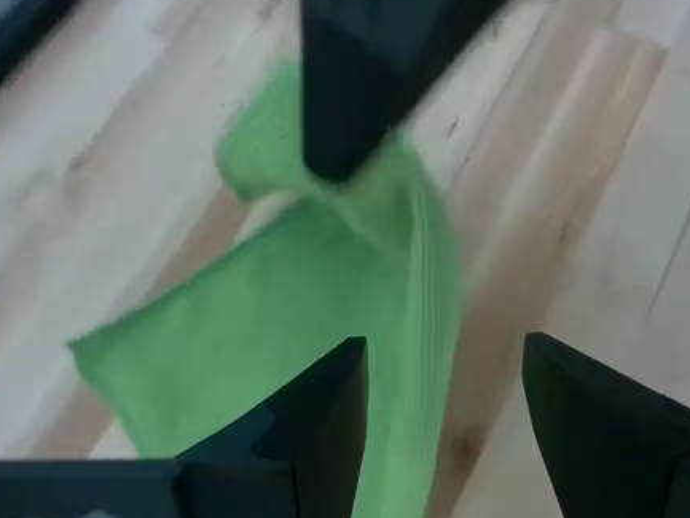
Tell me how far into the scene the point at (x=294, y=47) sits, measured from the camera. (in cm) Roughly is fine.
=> That's 35 cm.
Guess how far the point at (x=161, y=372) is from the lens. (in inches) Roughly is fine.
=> Around 11 in.
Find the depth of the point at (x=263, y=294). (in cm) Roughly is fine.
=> Its depth is about 29 cm.
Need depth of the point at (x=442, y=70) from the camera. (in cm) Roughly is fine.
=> It's about 12 cm away.
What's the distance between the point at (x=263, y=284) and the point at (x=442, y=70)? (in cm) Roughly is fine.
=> 19 cm or so.
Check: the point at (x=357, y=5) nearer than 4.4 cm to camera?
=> No
